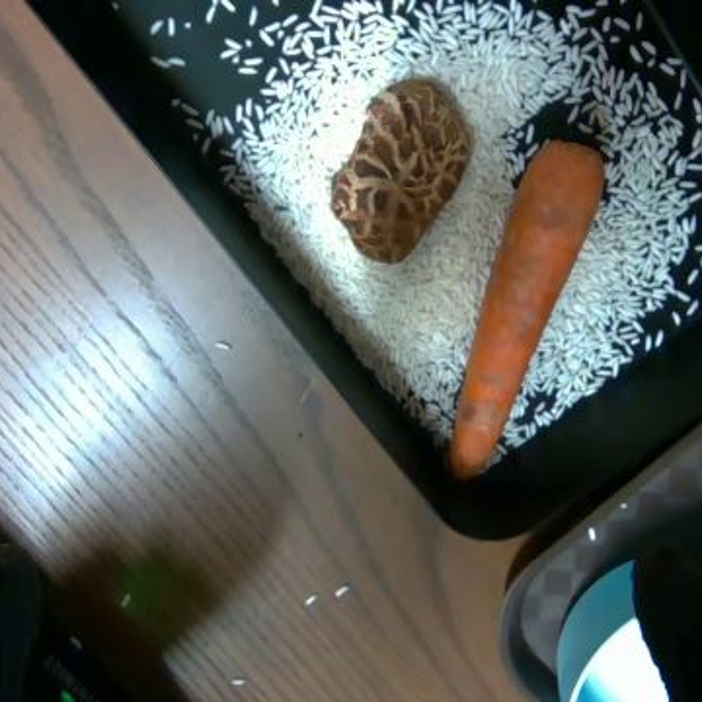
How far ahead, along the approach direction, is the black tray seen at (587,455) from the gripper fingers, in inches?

About 5.3 inches.

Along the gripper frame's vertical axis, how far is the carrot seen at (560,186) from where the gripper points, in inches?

Up 1.1 inches.

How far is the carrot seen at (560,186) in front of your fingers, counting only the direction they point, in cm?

About 14.8 centimetres.

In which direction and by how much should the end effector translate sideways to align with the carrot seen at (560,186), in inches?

Right 3.0 inches.

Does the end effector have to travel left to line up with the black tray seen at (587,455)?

No.

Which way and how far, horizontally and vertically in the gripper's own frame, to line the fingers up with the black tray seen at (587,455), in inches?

Right 3.9 inches, down 2.9 inches.

